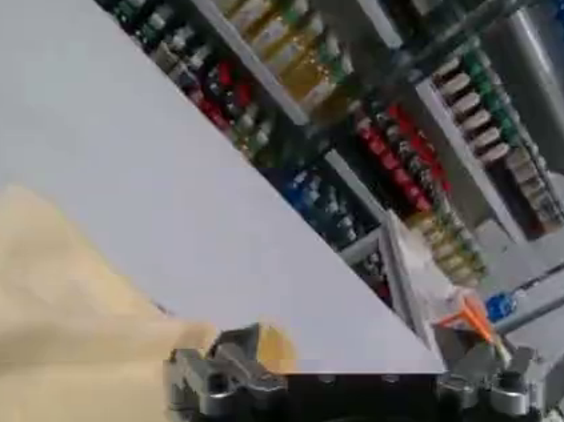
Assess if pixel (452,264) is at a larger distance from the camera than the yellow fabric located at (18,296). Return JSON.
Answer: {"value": true}
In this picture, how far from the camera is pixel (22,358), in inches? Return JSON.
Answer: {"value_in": 9}
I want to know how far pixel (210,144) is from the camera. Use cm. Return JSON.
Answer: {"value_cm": 57}
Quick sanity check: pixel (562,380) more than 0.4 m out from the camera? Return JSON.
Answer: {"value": true}
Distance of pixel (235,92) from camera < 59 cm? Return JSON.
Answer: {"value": false}
